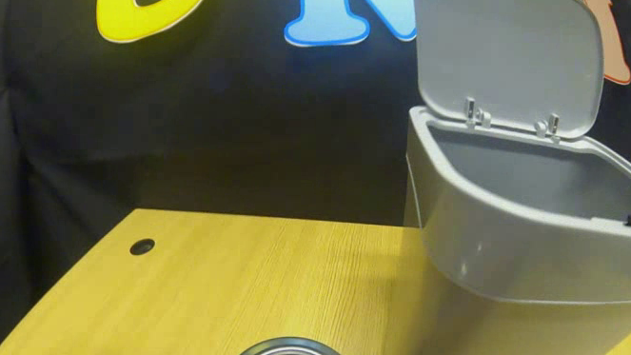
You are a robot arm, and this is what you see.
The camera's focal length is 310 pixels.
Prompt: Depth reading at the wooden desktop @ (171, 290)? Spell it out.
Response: Forty centimetres

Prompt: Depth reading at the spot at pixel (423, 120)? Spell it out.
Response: Twenty-three centimetres

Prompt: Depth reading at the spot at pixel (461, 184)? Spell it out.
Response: Eleven centimetres

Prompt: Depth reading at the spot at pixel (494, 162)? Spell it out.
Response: Twenty-six centimetres

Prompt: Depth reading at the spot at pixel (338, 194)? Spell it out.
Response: Fifty-two centimetres

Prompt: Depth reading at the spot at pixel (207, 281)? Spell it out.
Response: Forty-two centimetres

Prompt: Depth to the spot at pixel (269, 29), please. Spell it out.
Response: Thirty-nine centimetres

